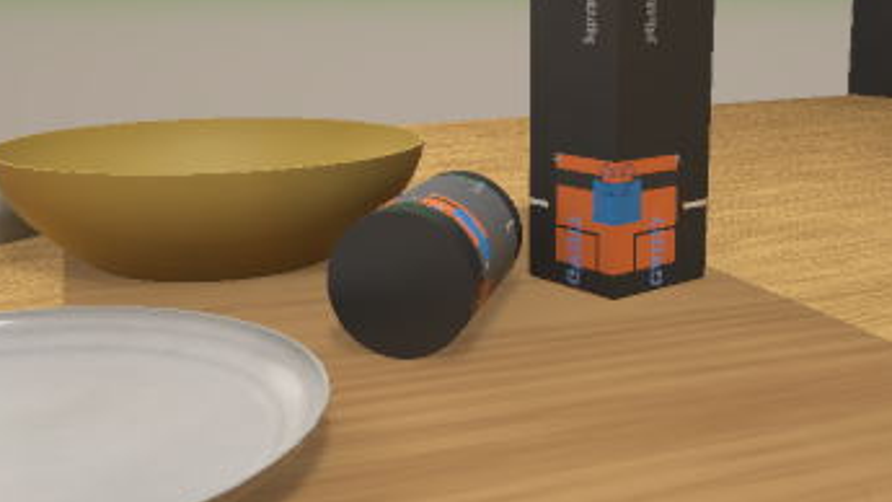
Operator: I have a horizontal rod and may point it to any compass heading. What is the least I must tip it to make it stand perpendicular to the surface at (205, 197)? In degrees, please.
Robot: roughly 18 deg
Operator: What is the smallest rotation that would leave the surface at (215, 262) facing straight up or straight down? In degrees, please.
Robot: roughly 40 deg
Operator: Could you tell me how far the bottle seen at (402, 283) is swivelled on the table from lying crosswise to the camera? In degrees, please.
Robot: roughly 75 deg
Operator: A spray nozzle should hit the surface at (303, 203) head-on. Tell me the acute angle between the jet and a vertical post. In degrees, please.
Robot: roughly 64 deg
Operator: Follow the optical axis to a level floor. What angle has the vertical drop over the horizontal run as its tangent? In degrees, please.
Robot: roughly 14 deg
